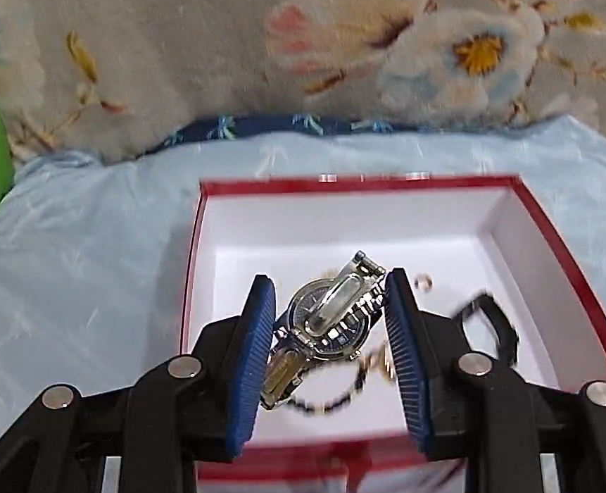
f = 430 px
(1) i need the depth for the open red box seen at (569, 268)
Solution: 34.3 cm
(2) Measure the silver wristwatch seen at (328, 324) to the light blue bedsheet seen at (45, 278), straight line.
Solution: 40.0 cm
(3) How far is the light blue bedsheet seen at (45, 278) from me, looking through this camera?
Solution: 40.8 cm
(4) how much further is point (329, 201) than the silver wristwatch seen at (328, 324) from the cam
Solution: 29.5 cm
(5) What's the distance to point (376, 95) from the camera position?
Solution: 52.1 cm
